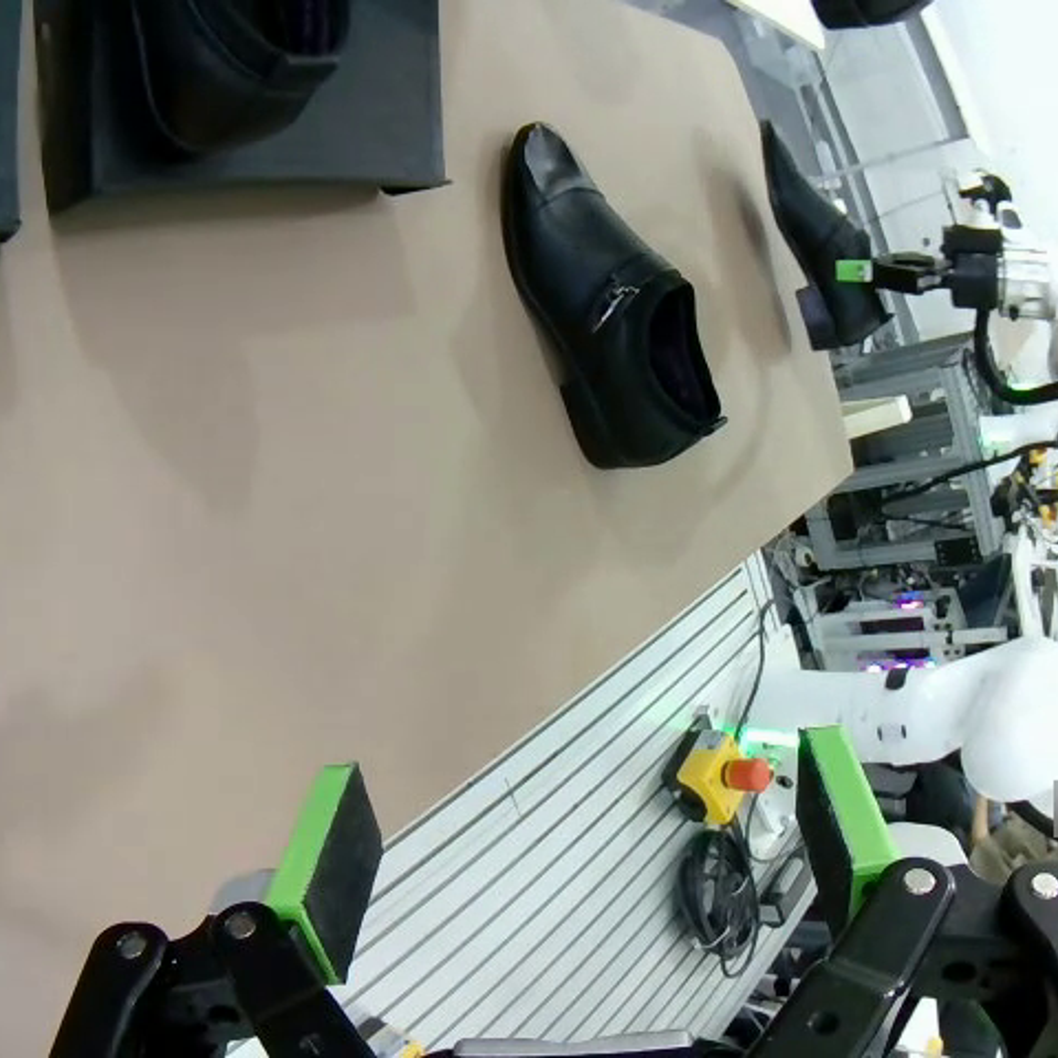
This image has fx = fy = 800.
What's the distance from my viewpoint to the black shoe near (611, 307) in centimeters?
52.5 cm
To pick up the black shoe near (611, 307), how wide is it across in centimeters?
10.2 cm
